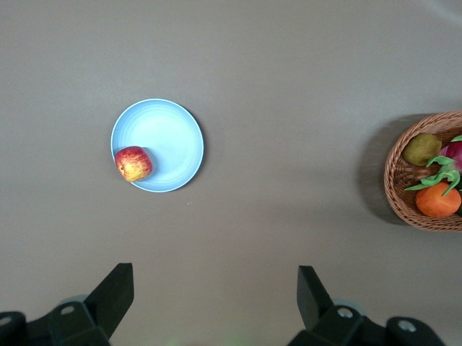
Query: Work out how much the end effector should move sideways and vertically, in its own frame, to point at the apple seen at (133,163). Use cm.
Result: 19.0 centimetres left, then 5.1 centimetres up
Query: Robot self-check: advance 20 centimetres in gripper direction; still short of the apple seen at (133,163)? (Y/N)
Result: Y
